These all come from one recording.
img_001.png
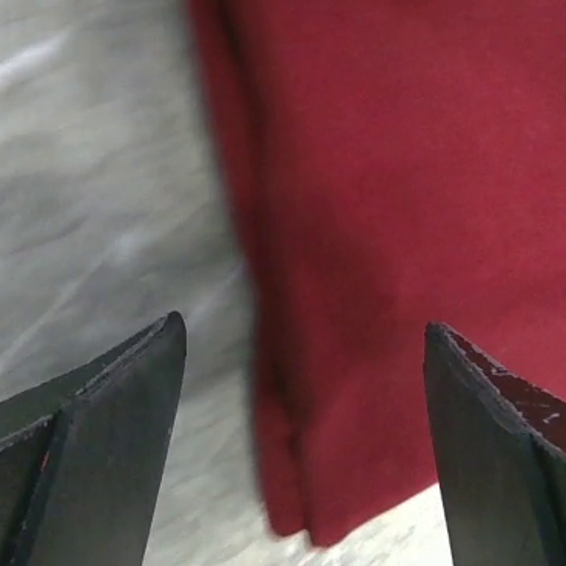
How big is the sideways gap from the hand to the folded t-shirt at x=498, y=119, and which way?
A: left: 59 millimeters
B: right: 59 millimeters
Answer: B
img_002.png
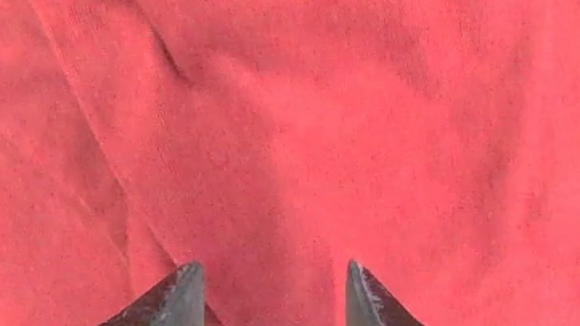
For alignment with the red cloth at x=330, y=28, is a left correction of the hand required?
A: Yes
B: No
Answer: B
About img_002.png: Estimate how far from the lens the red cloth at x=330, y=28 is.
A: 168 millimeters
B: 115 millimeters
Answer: A
